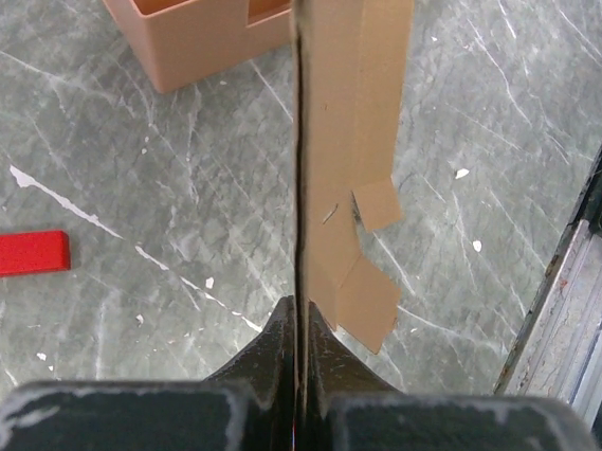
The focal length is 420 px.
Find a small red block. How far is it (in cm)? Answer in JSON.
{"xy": [37, 251], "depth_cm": 29.5}
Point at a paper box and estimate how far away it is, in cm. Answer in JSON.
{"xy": [183, 41], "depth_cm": 30.6}
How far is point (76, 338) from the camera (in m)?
0.302
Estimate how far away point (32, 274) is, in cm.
30.4
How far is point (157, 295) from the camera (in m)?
0.319
